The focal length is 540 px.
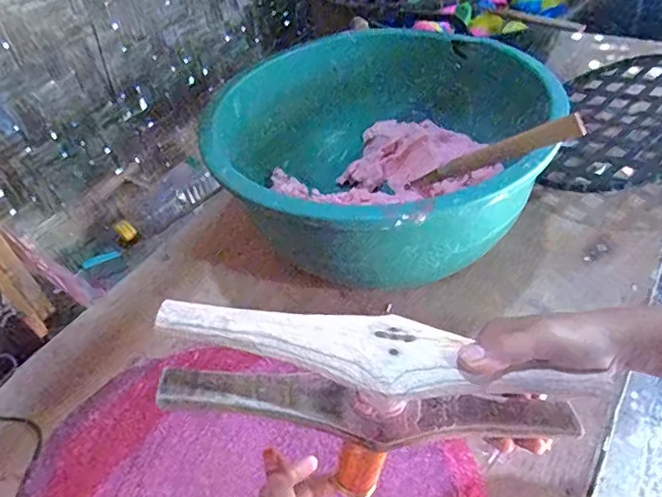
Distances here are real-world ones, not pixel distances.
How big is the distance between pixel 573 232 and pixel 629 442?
3.208 ft

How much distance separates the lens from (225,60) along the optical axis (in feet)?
3.500

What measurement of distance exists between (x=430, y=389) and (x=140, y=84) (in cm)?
80.1

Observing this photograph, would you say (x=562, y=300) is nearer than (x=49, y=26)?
Yes

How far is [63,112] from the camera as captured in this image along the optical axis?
33.07 inches

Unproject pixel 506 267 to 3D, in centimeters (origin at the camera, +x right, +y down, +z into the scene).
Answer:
(23.7, 2.5, 71.5)

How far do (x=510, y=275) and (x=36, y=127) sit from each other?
0.707m

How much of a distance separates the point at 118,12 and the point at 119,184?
27.5 cm

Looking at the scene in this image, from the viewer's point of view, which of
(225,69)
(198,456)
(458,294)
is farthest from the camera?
(225,69)

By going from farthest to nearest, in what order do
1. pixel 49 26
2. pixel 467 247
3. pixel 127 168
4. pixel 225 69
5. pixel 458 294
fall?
pixel 225 69, pixel 127 168, pixel 49 26, pixel 458 294, pixel 467 247

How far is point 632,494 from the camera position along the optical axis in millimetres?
1329

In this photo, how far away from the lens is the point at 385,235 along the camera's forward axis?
547 mm

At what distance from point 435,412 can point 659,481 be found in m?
1.343

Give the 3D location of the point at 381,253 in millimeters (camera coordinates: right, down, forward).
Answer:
(56, 6, 582)

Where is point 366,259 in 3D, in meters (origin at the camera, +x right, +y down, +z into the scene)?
(0.039, 0.012, 0.595)

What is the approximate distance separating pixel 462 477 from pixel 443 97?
57.9 cm

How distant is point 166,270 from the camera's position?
778mm

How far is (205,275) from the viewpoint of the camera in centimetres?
76.9

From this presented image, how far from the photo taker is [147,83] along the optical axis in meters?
0.940

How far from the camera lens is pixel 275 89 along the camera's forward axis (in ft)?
2.750

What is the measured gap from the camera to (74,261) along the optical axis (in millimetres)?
908

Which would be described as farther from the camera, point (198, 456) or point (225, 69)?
point (225, 69)

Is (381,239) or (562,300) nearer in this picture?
(381,239)
